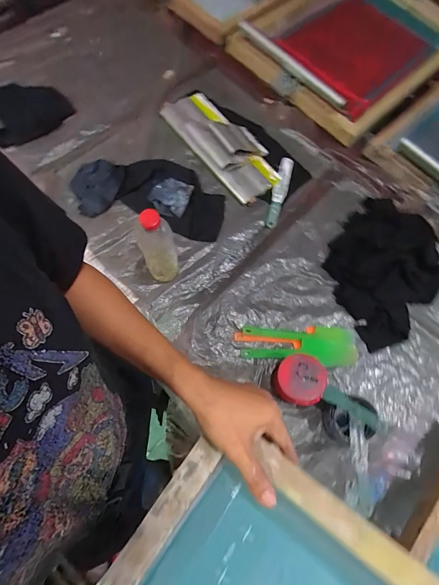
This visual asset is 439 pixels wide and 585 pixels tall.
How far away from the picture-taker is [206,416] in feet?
1.101

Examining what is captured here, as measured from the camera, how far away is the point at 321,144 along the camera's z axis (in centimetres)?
87.2

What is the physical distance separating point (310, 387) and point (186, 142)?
678 mm

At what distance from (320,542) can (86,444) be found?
270 mm

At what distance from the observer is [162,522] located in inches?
12.92

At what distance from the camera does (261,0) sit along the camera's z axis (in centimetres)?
120.0

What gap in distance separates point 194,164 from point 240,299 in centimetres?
38.4

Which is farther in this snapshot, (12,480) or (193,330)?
(193,330)

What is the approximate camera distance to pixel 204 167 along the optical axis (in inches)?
31.95

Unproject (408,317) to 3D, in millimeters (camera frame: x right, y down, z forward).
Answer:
(441, 57, 733)

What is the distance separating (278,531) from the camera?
34.6 centimetres

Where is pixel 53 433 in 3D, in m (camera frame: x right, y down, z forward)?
(-0.140, 0.119, 0.266)

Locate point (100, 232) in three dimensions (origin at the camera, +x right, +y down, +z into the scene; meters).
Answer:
(-0.274, -0.139, 0.722)

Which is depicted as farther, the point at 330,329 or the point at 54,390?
the point at 330,329

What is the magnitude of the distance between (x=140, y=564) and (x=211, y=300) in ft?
1.549

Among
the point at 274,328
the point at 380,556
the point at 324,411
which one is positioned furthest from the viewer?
the point at 274,328

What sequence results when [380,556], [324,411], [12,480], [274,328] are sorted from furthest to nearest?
[274,328] > [324,411] > [380,556] > [12,480]

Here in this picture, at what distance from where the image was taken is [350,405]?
21.87 inches

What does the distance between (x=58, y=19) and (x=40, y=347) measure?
4.406 feet

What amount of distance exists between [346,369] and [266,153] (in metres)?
0.583

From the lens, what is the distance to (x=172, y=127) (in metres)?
0.859

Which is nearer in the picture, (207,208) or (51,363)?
(51,363)

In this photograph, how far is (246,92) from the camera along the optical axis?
0.960 metres
